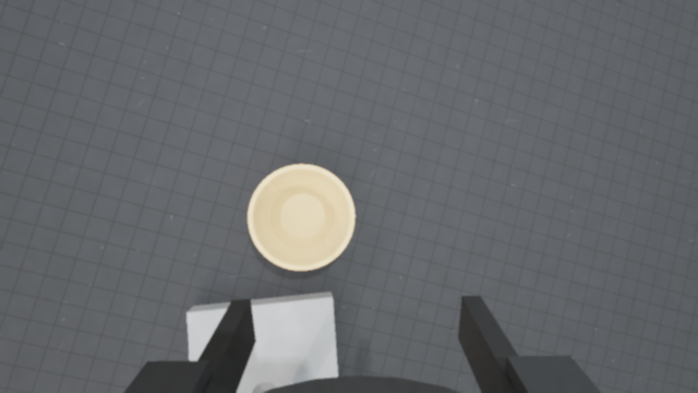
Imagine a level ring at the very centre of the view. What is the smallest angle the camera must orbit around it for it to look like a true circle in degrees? 8
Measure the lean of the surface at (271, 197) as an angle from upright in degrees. 32
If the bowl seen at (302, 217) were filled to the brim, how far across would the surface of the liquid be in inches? 3
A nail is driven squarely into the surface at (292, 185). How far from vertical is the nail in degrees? 57
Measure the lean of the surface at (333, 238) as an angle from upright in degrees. 32
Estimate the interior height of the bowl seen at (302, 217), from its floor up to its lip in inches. 1
